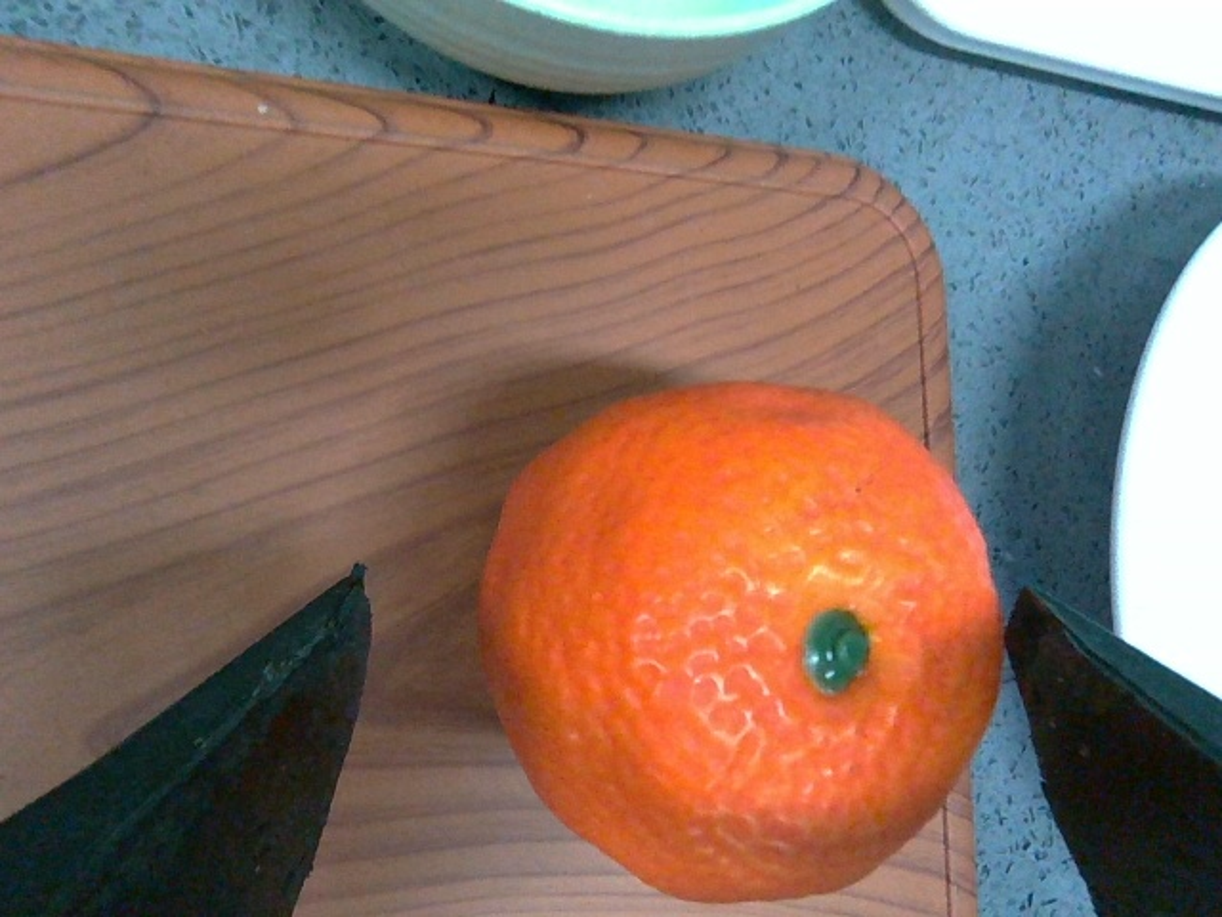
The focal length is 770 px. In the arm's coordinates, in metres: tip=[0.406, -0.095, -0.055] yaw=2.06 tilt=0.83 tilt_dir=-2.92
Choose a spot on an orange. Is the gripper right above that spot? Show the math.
Orange: at (715, 530)
Spot straight below the gripper: (687, 608)
Gap right in the image ≈ -0.005 m, after correcting for the viewing angle (in raw pixels, the point is right of the landing spot)
Gap up in the image ≈ 0.006 m
Image right, in the arm's axes = (cos(yaw), sin(yaw)) = (cos(2.06), sin(2.06)) = (-0.470, 0.883)
Image up, in the arm's axes = (-sin(yaw), cos(yaw)) = (-0.883, -0.470)
Move = gap right · image right + gap up · image up = -0.005 · (-0.470, 0.883) + 0.006 · (-0.883, -0.470) = (-0.003, -0.007) m
New position = tip + move = (0.406, -0.095) + (-0.003, -0.007) = (0.403, -0.102) m
Length of the move = √((-0.003)² + (-0.007)²) = 0.008 m
Lined up (within 0.02 m)? 0.008 < 0.02, so yes
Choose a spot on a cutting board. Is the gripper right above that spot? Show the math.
Cutting board: at (302, 310)
Spot straight below the gripper: (687, 608)
Gap right in the image ≈ -0.058 m
Gap up in the image ≈ 0.053 m
Image right, in the arm's axes = (cos(yaw), sin(yaw)) = (cos(2.06), sin(2.06)) = (-0.470, 0.883)
Image up, in the arm's axes = (-sin(yaw), cos(yaw)) = (-0.883, -0.470)
Move = gap right · image right + gap up · image up = -0.058 · (-0.470, 0.883) + 0.053 · (-0.883, -0.470) = (-0.020, -0.076) m
New position = tip + move = (0.406, -0.095) + (-0.020, -0.076) = (0.386, -0.171) m
Length of the move = √((-0.020)² + (-0.076)²) = 0.079 m
Lined up (within 0.02 m)? 0.079 ≥ 0.02, so no
